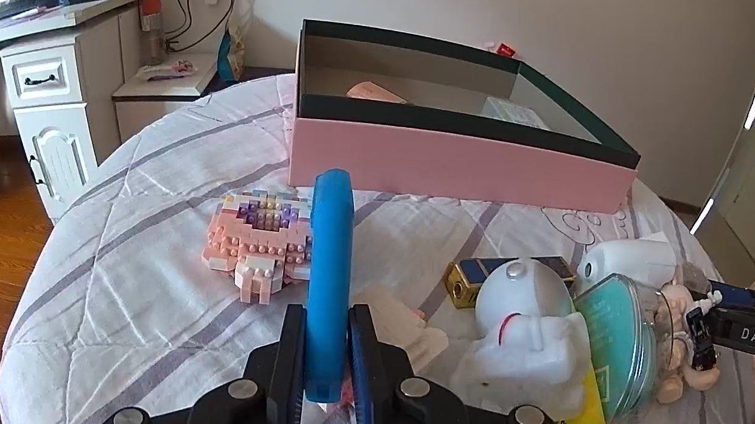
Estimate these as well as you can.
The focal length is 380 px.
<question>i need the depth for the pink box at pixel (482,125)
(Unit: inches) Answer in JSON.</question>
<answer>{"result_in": 8.2}</answer>
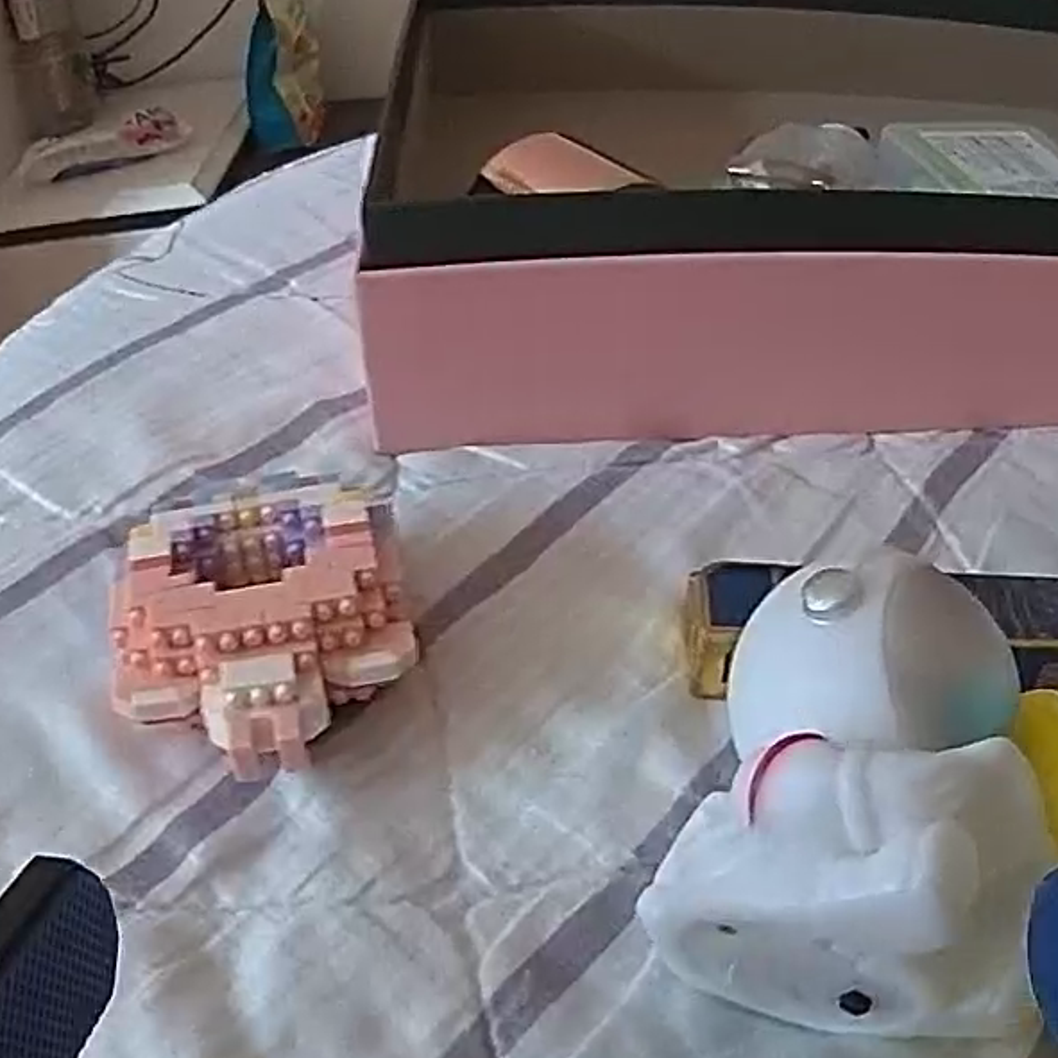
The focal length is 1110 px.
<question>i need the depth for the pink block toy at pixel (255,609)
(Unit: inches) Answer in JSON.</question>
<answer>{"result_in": 6.8}</answer>
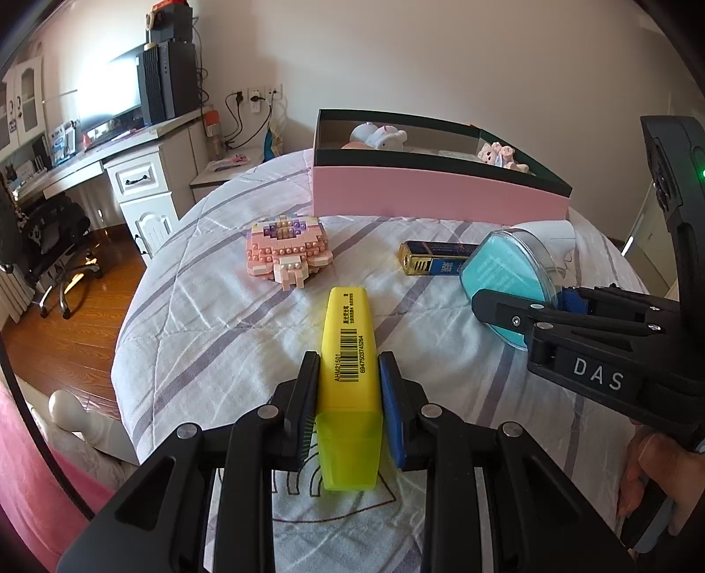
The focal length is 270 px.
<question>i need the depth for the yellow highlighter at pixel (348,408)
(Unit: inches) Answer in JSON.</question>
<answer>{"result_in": 3.6}</answer>
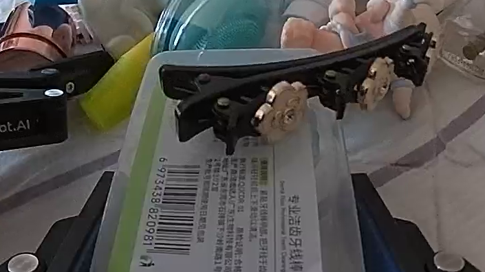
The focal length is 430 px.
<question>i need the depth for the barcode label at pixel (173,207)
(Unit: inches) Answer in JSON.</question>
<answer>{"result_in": 3.7}</answer>
